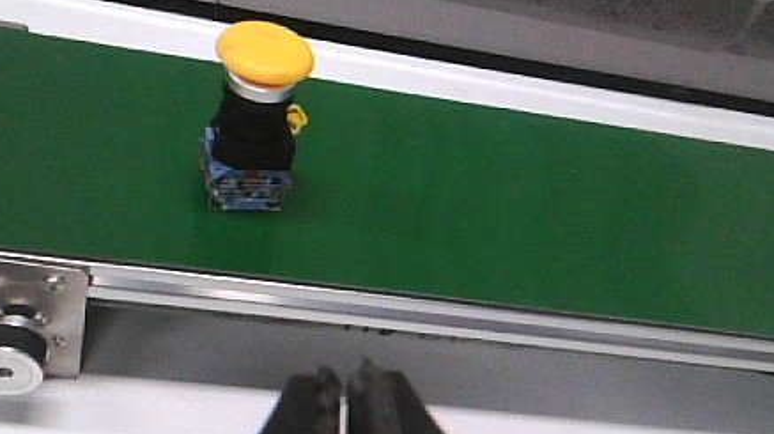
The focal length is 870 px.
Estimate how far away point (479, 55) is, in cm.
64.7
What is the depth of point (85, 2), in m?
0.589
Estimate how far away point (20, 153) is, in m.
0.368
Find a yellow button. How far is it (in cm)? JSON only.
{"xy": [263, 52], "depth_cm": 33.1}
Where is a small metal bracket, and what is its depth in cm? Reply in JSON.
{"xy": [23, 291], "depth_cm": 33.6}
